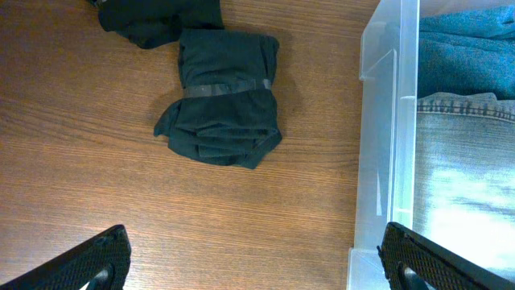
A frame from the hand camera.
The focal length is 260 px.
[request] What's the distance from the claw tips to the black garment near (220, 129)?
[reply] About 20.0 centimetres from the black garment near (220, 129).
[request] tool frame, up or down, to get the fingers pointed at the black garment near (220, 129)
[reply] Move down.
